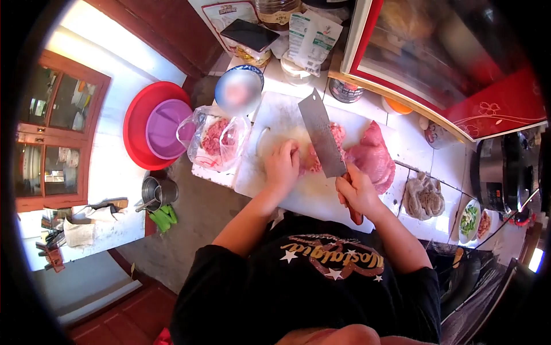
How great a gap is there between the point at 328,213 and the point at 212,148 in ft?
1.190

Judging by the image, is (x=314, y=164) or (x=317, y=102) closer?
(x=317, y=102)

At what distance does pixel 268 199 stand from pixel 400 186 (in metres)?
0.378

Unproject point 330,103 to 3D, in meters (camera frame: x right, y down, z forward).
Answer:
(0.131, -0.197, 0.465)

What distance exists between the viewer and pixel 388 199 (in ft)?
1.452

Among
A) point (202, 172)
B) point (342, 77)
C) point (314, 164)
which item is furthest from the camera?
point (202, 172)

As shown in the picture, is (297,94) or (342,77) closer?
(342,77)

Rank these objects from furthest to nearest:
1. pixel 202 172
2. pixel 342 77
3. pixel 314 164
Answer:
1. pixel 202 172
2. pixel 314 164
3. pixel 342 77

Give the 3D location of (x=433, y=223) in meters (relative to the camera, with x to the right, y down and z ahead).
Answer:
(0.501, 0.169, 0.418)

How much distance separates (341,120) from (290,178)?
22.2 cm

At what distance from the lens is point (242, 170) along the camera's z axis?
0.469m

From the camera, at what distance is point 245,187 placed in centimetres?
46.3

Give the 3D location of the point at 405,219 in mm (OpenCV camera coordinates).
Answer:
(368, 141, 431)

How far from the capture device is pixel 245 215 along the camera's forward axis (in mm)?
378

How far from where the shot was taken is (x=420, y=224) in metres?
0.421

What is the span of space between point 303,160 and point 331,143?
4.59 inches

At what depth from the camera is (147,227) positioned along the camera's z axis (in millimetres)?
1425

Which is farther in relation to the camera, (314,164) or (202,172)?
(202,172)

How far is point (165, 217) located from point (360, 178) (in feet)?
5.622

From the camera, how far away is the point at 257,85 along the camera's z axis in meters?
0.454

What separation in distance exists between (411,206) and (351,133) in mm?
294

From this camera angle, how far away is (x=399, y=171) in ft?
1.434

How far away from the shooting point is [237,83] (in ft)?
1.490
